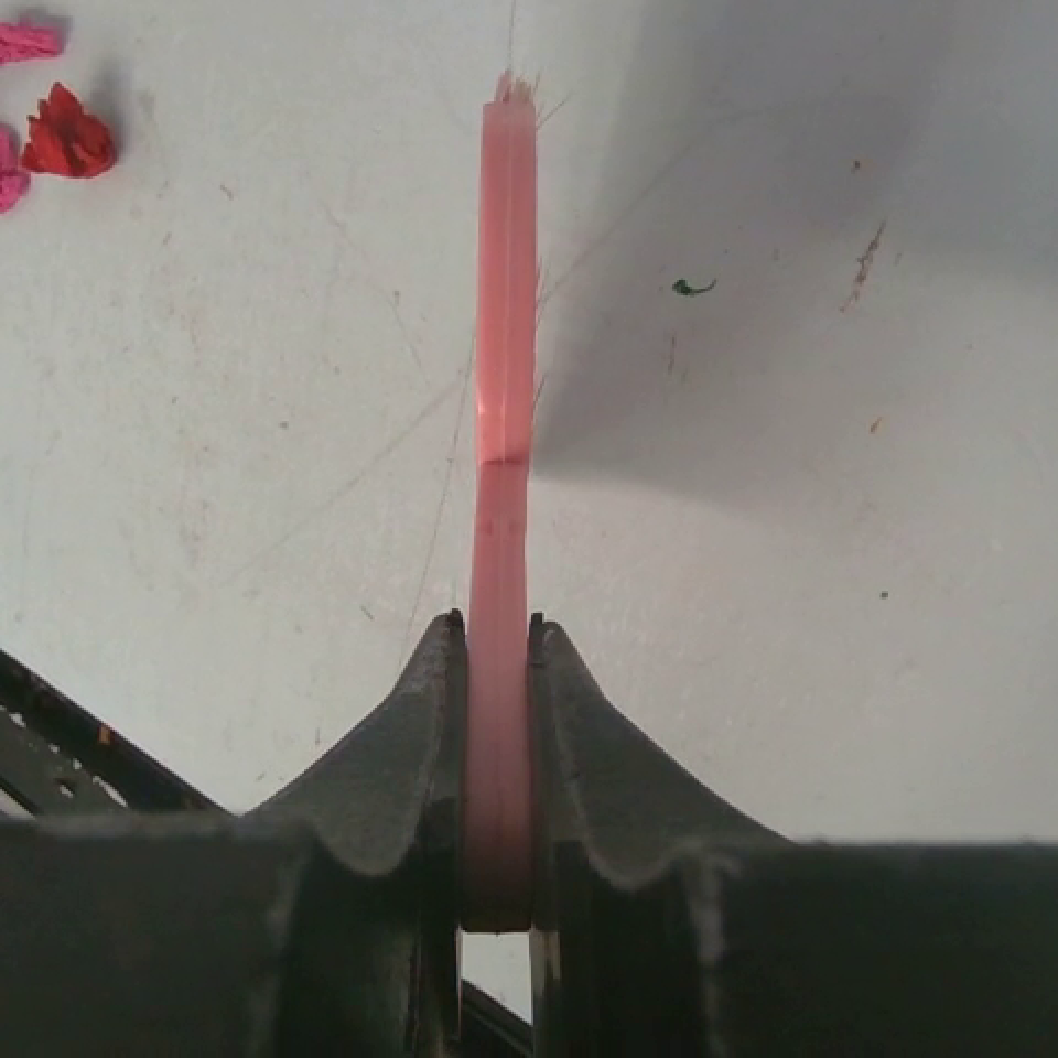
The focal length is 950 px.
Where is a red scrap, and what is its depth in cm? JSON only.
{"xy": [71, 137], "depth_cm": 36.5}
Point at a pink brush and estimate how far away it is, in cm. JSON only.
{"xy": [499, 794], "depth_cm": 10.5}
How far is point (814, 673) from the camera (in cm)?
26.1
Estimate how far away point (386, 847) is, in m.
0.068
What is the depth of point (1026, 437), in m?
0.227
